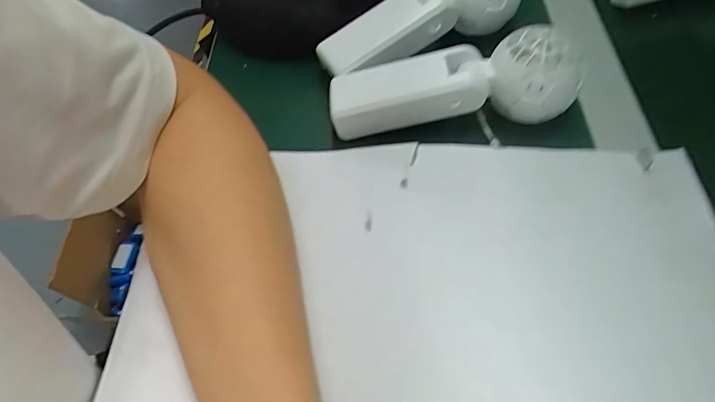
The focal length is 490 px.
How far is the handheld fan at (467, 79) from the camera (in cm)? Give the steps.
Endpoints: (333, 127), (580, 61)
Physical size: about 17.4 cm
Size in pixels = sqrt((580 - 333)^2 + (127 - 61)^2) = 256 px
Depth = focal length * physical size / size in pixels = 490 * 17.4 / 256 = 33.3 cm
